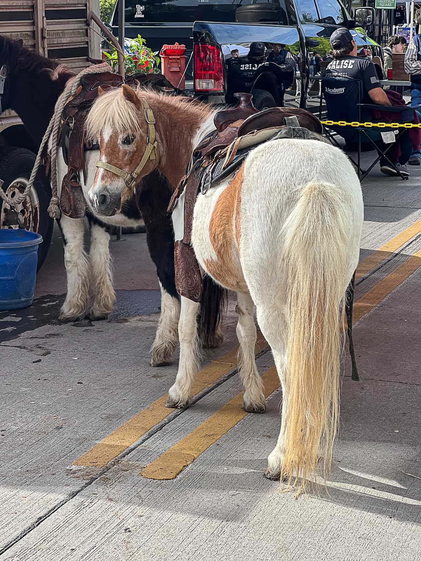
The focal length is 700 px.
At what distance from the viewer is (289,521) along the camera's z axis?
115 inches

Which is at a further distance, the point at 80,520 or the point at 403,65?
the point at 403,65

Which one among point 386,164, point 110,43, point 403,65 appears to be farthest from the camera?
point 403,65

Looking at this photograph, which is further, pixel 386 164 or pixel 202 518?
pixel 386 164

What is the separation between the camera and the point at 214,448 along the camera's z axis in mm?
3535

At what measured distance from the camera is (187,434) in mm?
3689

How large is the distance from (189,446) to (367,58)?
27.0ft

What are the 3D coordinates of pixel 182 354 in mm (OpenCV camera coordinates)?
(-161, 420, 3992)

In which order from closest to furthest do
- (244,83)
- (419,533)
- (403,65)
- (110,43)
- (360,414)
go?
(419,533) → (360,414) → (110,43) → (244,83) → (403,65)

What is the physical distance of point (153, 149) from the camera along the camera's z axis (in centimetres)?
407

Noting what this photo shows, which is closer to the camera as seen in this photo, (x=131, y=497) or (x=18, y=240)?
(x=131, y=497)

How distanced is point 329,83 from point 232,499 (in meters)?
8.20

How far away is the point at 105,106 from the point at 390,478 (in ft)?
8.02

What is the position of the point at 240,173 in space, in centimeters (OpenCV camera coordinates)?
(13, -48, 314)

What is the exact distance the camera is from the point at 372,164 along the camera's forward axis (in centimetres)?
979

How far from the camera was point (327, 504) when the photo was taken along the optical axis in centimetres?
304

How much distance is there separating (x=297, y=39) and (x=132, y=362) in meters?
6.72

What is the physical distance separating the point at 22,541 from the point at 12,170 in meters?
4.00

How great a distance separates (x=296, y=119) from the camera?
11.5ft

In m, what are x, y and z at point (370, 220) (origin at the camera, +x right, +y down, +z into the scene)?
(1.95, -0.74, 8.53)

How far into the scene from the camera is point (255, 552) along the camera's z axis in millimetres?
2715

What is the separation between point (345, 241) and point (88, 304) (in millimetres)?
3201

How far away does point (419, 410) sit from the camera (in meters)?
3.95
